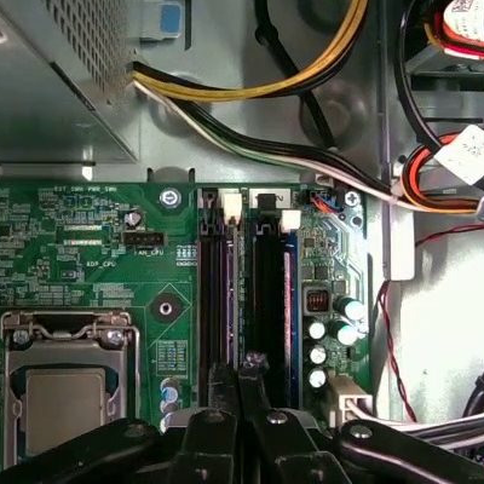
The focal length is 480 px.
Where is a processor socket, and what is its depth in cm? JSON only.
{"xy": [68, 399], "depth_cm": 18.1}
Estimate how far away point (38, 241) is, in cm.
19.0
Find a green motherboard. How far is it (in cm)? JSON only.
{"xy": [63, 243], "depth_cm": 19.0}
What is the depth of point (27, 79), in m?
0.084
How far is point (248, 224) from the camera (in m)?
0.187
